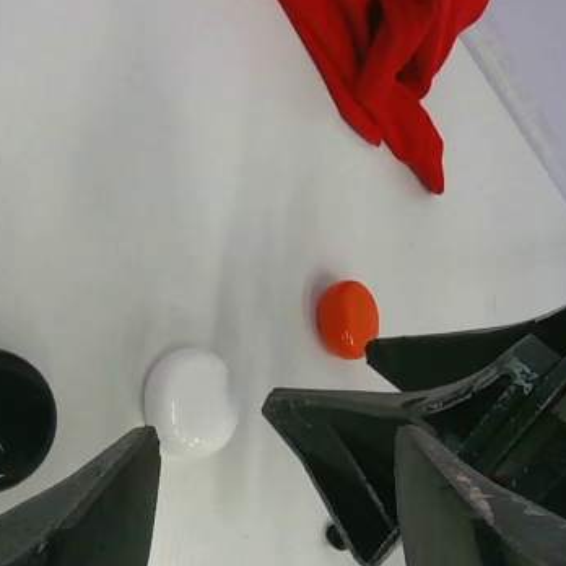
- Must the jaws be moved left so they line up with the red cloth at column 378, row 30? Yes or no?
- No
- Is the red cloth at column 378, row 30 beyond where the jaws end up after a 65 centimeters advance along their pointing direction? Yes or no?
- No
